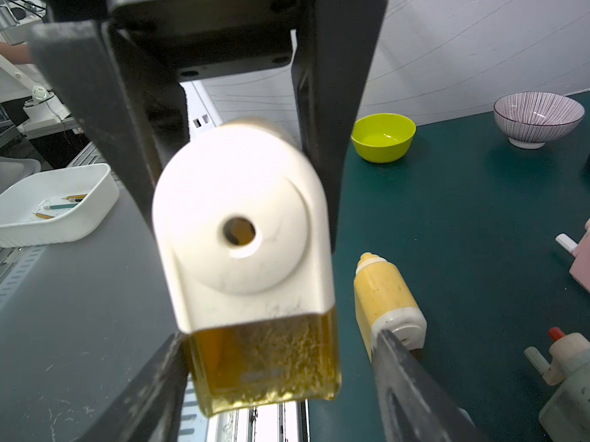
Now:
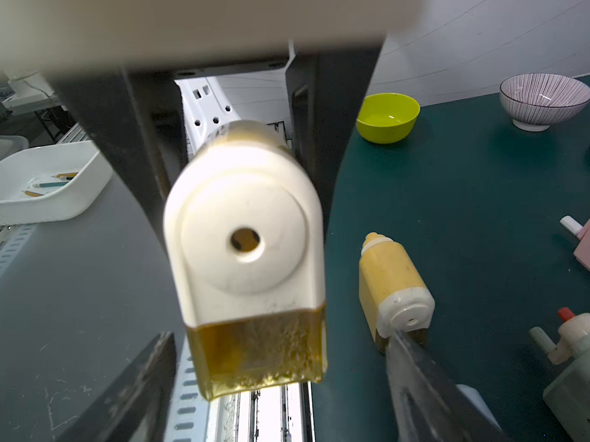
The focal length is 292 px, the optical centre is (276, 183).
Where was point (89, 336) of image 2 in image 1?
[93, 357]
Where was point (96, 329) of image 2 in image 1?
[99, 349]
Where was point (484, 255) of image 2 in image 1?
[480, 274]
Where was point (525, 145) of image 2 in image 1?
[521, 163]
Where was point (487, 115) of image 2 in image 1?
[482, 134]
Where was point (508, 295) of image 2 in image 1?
[504, 314]
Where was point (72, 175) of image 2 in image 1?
[81, 197]
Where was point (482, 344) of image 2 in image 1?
[478, 364]
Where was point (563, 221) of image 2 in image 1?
[558, 238]
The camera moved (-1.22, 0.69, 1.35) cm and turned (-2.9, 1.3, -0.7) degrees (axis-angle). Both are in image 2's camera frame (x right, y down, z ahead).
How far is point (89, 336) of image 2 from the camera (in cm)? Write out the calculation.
Same point in image 1: (93, 357)
Lens distortion: small, but non-square pixels can throw off triangulation
Depth by eye ~ 35.0 cm
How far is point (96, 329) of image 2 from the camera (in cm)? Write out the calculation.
Same point in image 1: (99, 349)
Lens distortion: small, but non-square pixels can throw off triangulation
Depth by eye ~ 35.6 cm
